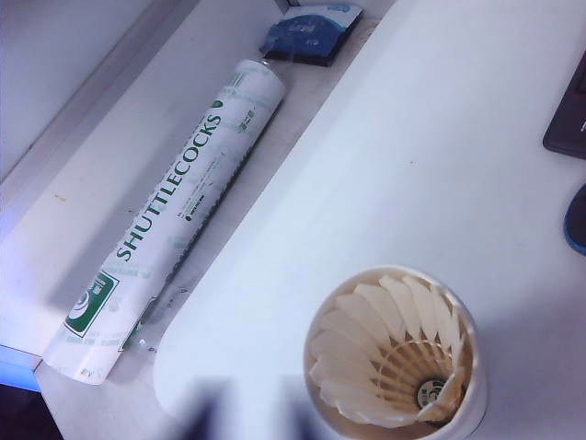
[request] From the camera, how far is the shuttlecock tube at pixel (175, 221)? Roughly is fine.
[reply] Roughly 45 centimeters.
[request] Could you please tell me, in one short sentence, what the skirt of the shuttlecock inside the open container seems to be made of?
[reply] It seems to be made of feathers.
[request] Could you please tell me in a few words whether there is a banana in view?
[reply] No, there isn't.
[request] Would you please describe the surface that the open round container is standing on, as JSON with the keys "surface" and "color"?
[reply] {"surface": "smooth tabletop", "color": "white"}
